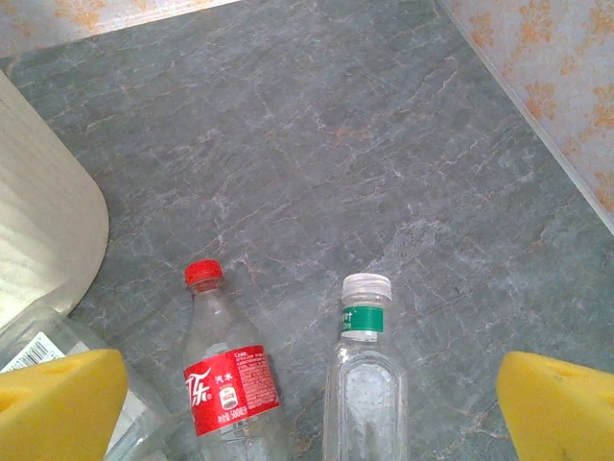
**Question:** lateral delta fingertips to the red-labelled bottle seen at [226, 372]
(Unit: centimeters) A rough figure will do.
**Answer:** 6 left

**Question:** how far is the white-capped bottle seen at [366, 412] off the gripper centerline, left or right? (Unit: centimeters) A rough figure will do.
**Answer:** 4 right

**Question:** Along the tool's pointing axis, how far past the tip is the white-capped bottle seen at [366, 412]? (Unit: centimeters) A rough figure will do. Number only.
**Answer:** 10

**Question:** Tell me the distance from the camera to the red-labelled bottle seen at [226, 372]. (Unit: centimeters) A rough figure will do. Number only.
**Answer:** 26

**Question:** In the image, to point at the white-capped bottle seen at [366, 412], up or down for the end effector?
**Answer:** down

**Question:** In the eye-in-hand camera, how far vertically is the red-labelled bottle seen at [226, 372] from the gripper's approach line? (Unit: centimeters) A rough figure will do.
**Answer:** 13 down

